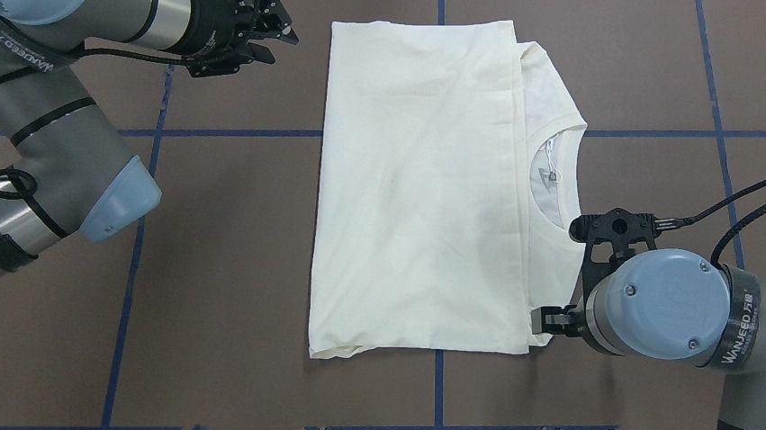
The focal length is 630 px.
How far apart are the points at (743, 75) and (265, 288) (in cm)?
75.2
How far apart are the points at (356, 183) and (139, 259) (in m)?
0.301
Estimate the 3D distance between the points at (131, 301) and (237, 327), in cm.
14.4
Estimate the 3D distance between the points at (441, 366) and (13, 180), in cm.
48.9
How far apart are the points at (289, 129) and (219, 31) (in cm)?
29.0
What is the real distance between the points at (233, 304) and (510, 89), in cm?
48.3
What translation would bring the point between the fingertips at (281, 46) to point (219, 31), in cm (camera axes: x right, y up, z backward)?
-1.9, -2.4, 14.8
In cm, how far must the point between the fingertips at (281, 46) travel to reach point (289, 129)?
16.2
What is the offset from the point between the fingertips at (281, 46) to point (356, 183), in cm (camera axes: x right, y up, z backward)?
7.8, -16.2, -8.9
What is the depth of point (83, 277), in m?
0.821
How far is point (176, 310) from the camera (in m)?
0.806
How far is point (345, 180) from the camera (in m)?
0.858
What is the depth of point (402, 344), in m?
0.789
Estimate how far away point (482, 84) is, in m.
0.916
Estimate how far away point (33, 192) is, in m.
0.518
